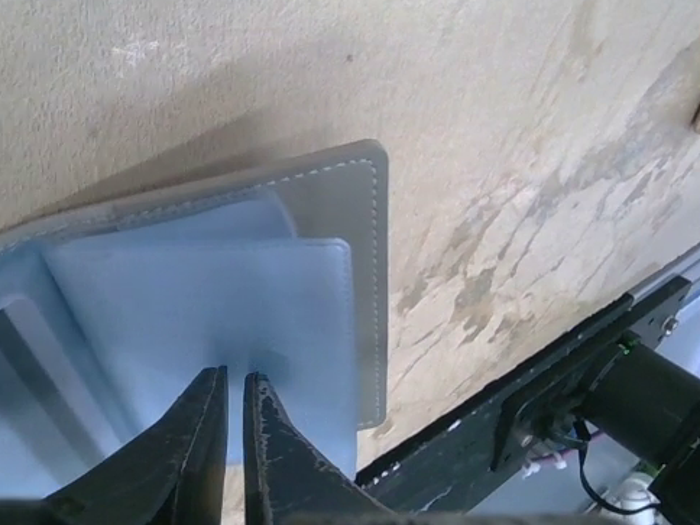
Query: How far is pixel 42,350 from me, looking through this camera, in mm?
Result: 129 mm
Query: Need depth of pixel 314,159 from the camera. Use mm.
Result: 136 mm
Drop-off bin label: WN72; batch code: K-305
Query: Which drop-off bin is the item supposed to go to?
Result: It should go to drop-off bin WN72.
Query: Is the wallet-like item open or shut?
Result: It's open.
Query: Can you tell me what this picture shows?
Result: A dark two-fingered gripper is held over a light blue and grey stitched wallet-like item on a worn, pale wooden surface, with black equipment at the lower right.
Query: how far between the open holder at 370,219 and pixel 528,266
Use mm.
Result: 179 mm
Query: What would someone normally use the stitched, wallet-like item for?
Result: It is normally used for carrying things like cards or cash.
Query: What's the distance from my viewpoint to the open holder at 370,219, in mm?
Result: 147 mm
